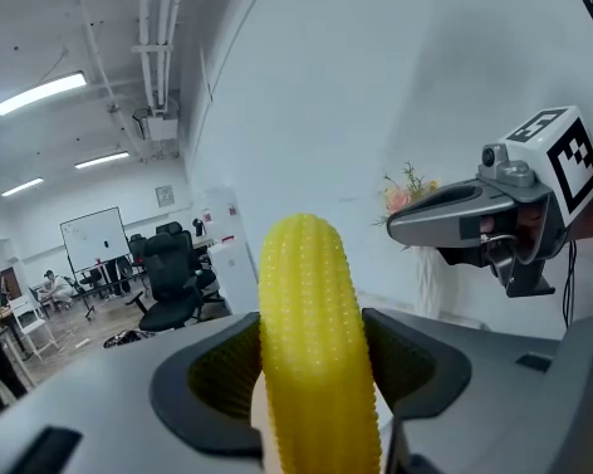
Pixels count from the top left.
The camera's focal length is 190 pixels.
Distance of the surface at (141, 165) relative to the surface at (396, 121)?
557.6cm.
distance from the surface at (449, 137) to the surface at (234, 270)?
157.5cm.
Looking at this photo, what's the depth of the surface at (449, 137)?
28.1cm.
How much more depth does the surface at (223, 272) have than the surface at (396, 121)?
114.4cm.
what is distance between the surface at (223, 272) and the surface at (334, 200)
122.4cm.
What's the distance from my viewpoint to the surface at (234, 270)?
154.2cm.
How far away from the viewer does the surface at (141, 165) sit?
382.5cm.
Could you estimate how far the surface at (421, 86) is from the camera?
28.1cm.
